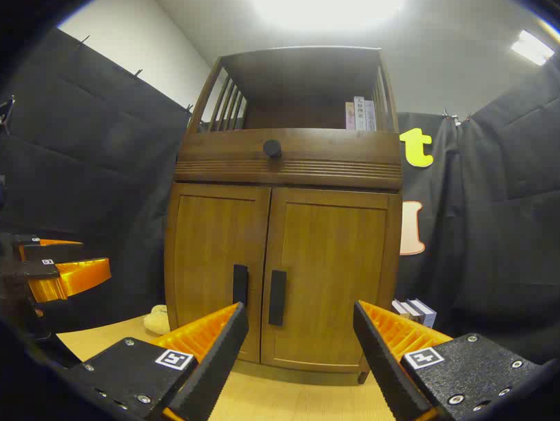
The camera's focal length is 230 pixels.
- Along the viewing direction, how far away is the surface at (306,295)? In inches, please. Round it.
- It's 17 in away.
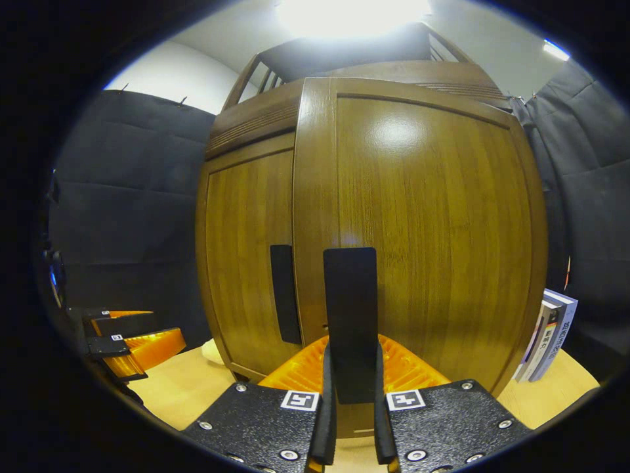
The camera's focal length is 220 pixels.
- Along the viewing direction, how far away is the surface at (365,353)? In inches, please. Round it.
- It's 4 in away.
